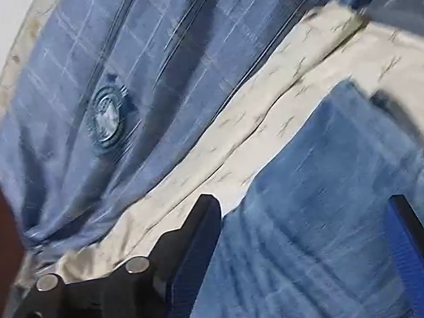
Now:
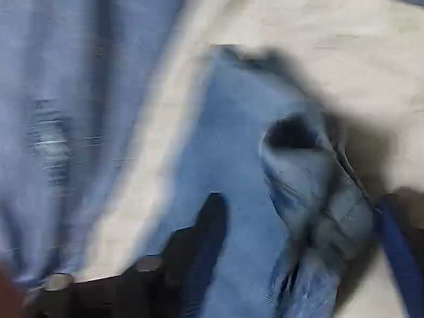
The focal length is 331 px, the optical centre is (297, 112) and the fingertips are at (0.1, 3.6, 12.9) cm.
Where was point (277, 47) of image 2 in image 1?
[392, 94]
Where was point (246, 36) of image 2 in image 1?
[361, 76]
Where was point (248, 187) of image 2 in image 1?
[355, 210]
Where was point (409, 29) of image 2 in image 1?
out of view
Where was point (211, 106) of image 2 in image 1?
[330, 130]
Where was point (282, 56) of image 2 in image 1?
[396, 103]
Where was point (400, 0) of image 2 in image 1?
out of view
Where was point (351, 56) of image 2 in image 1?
out of view
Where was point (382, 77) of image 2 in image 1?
out of view
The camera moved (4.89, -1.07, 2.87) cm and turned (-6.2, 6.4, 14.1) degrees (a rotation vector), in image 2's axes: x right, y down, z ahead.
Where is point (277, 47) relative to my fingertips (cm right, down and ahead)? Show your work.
In image 1: (392, 94)
Lens distortion: small
With the camera's turn undone = (392, 94) rotated by (6.2, -6.4, -14.1) degrees = (343, 41)
Shift in x = 343 - 277 = 66 px
Pixels from centre = 343 - 297 = 46 px
Depth = (focal length · move right - pixels from centre · move ahead) / shift = (331 · 4.89 - 46 · 2.87) / 66 = (1618.59 - 132.02) / 66 = 1486.57 / 66 = 22.5 cm
Right of the camera = (x - centre x) · depth / focal length = (277 - 297) · 22.5 / 331 = -1.4 cm
Down from the camera = (y - centre y) · depth / focal length = (47 - 112) · 22.5 / 331 = -4.4 cm
Offset = (right, down, depth) - fingertips = (-1.4, -4.4, 22.5) - (0.1, 3.6, 12.9) = (-1.5, -8.0, 9.6) cm
Between the fingers? no
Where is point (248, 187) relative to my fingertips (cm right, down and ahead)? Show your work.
In image 1: (355, 210)
Lens distortion: small
With the camera's turn undone = (355, 210) rotated by (6.2, -6.4, -14.1) degrees = (334, 159)
Shift in x = 334 - 248 = 86 px
Pixels from centre = 334 - 297 = 37 px
Depth = (focal length · move right - pixels from centre · move ahead) / shift = (331 · 4.89 - 37 · 2.87) / 86 = (1618.59 - 106.19) / 86 = 1512.4 / 86 = 17.6 cm
Right of the camera = (x - centre x) · depth / focal length = (248 - 297) · 17.6 / 331 = -2.6 cm
Down from the camera = (y - centre y) · depth / focal length = (187 - 112) · 17.6 / 331 = 4.0 cm
Offset = (right, down, depth) - fingertips = (-2.6, 4.0, 17.6) - (0.1, 3.6, 12.9) = (-2.7, 0.4, 4.7) cm
Between the fingers? no
